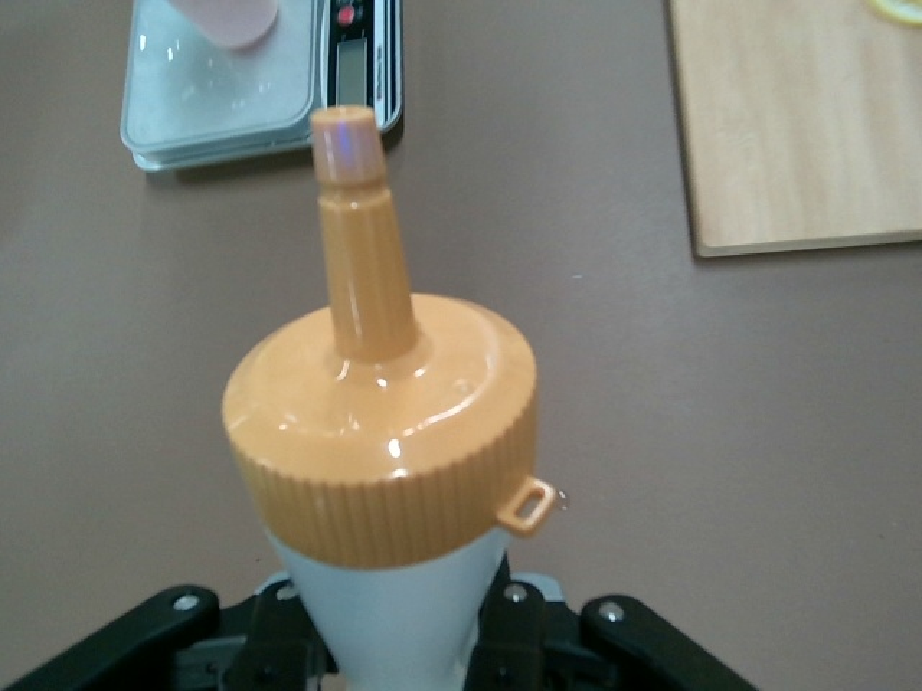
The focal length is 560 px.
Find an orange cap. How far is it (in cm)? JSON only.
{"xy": [379, 418], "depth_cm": 7.6}
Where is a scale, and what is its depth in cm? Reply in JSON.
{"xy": [203, 104], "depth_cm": 37.6}
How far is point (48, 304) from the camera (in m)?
0.415
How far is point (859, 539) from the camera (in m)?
0.279
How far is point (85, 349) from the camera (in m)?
0.400
